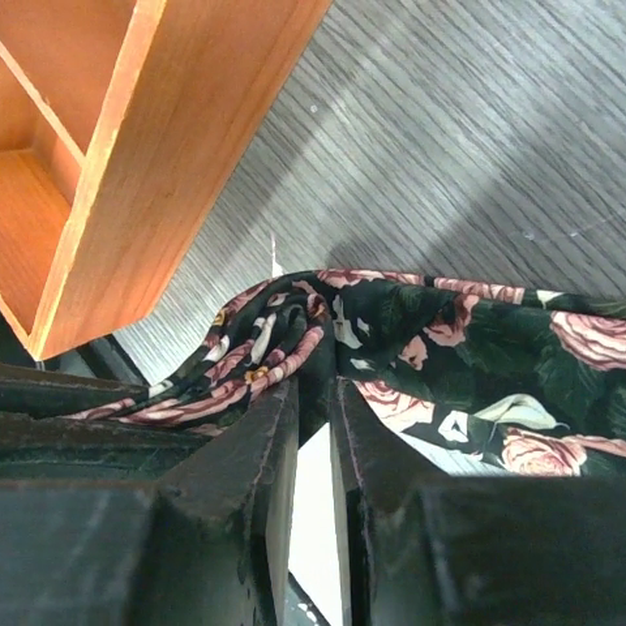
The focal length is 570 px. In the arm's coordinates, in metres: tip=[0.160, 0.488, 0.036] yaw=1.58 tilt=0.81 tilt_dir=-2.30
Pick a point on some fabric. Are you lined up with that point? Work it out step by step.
Fabric: pixel (554, 384)
Going straight down, the gripper lands at: (311, 388)
Offset right in the image ≈ 0.058 m
Offset up in the image ≈ 0.015 m
Image right, in the arm's axes = (cos(yaw), sin(yaw)) = (cos(1.58), sin(1.58)) = (-0.009, 1.000)
Image up, in the arm's axes = (-sin(yaw), cos(yaw)) = (-1.000, -0.009)
Move = offset right * image right + offset up * image up = 0.058 * (-0.009, 1.000) + 0.015 * (-1.000, -0.009) = (-0.016, 0.058) m
Goal = tip + move = (0.160, 0.488) + (-0.016, 0.058) = (0.144, 0.546) m
Distance to move = sqrt((-0.016)^2 + 0.058^2) = 0.060 m
Lined up (within 0.02 m)? 0.060 >= 0.02, so no
